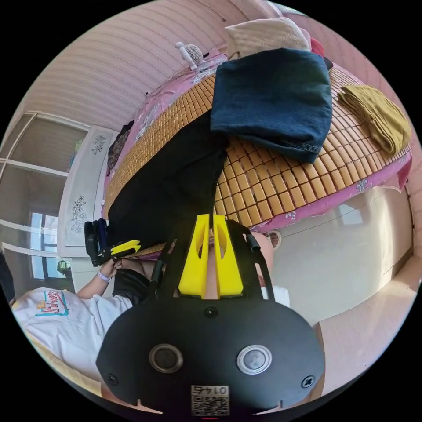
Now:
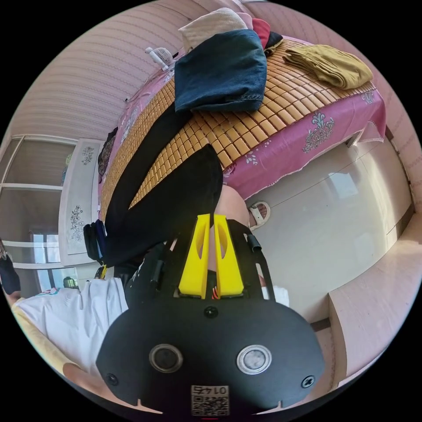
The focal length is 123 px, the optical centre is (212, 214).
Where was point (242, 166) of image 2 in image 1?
[279, 219]
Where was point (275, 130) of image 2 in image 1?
[325, 194]
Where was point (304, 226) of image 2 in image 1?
[311, 259]
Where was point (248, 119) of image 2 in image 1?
[299, 170]
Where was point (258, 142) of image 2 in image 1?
[305, 203]
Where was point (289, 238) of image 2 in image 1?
[294, 269]
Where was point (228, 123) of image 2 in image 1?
[275, 165]
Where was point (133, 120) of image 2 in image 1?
[152, 118]
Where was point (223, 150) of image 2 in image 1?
[265, 199]
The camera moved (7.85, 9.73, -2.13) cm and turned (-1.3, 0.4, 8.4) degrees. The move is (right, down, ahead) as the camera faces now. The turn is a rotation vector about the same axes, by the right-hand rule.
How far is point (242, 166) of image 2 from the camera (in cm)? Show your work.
In image 1: (279, 219)
Lens distortion: too large to triangulate
Depth by eye ≈ 27.2 cm
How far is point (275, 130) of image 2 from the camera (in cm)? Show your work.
In image 1: (325, 194)
Lens distortion: too large to triangulate
Depth by eye ≈ 19.9 cm
